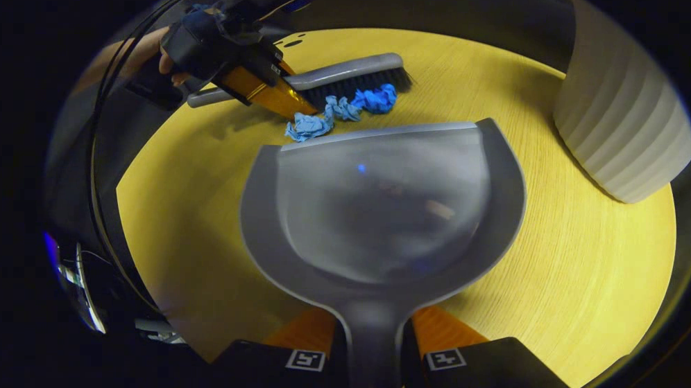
### Figure out the depth difference between the dustpan at pixel (379, 212) and the closer point (458, 222)
Report lengths in cm. Use a full sentence.
In this image, the dustpan at pixel (379, 212) is behind point (458, 222) by roughly 2.3 cm.

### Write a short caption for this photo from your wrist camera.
A grey dustpan and a brush meet over crumpled blue scraps on a round yellow table.

### Would you say point (232, 312) sits under 10 cm away from the camera? Answer yes or no.
No.

### What is the distance between the camera and point (402, 248), in cm? Tell me briefly.
Measured from the camera, point (402, 248) is 15.0 cm away.

### Has point (446, 98) got more than 44 cm of space between it and the camera? Answer yes or no.
No.

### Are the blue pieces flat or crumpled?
Crumpled up

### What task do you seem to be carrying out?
Sweeping small pieces of rubbish off a tabletop into a dustpan with a brush.

